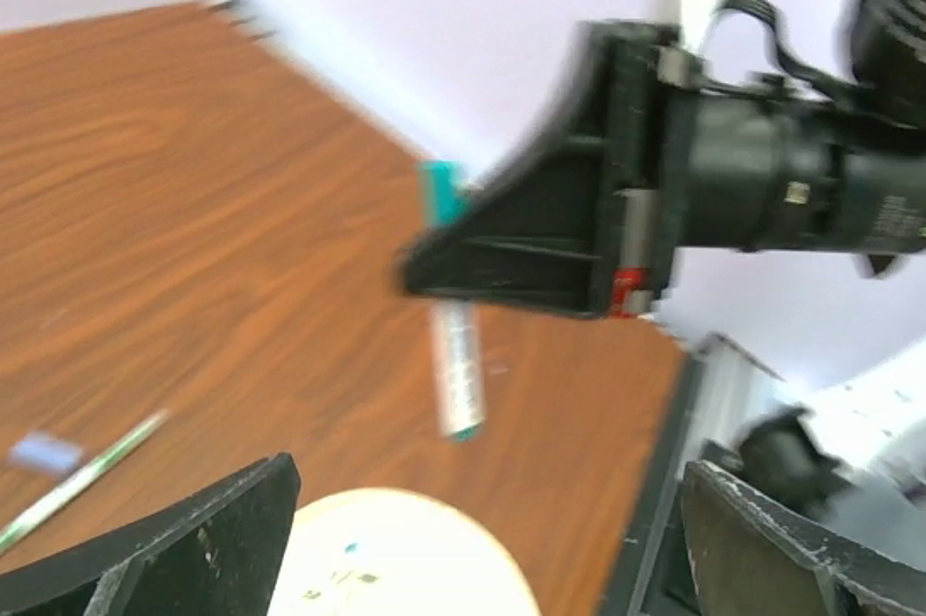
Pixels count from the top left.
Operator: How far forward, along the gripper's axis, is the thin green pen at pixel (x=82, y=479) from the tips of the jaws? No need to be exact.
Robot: Approximately 5 in.
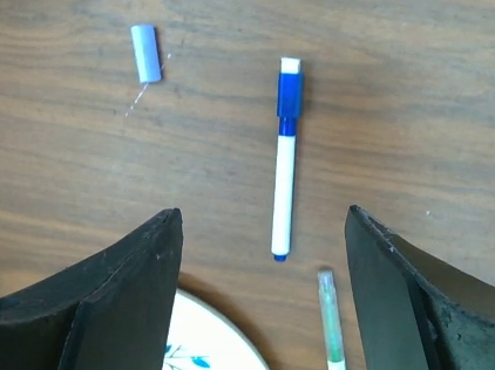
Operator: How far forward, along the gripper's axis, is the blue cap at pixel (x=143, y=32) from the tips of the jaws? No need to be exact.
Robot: Approximately 5 in.
